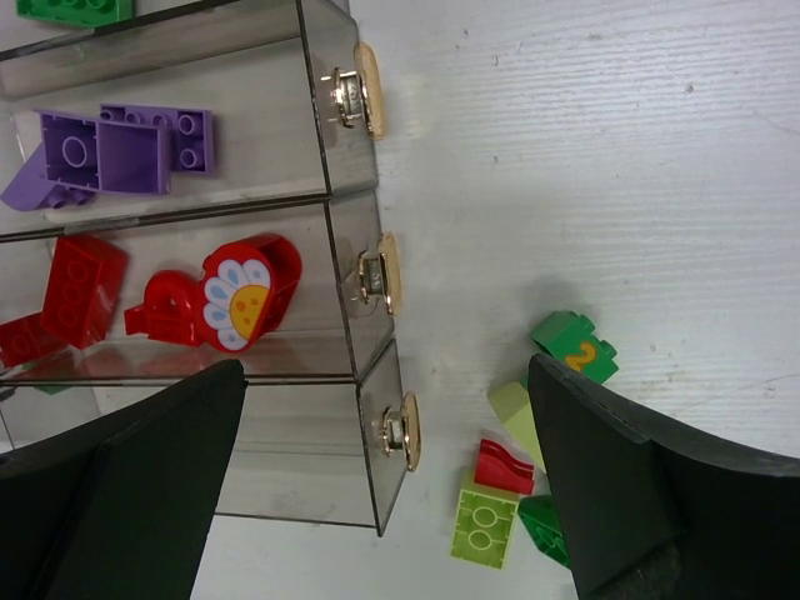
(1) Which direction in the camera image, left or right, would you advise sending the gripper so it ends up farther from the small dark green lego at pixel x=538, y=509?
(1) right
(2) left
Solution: (2) left
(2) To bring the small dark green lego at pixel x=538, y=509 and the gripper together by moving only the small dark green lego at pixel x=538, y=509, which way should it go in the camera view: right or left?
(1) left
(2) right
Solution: (1) left
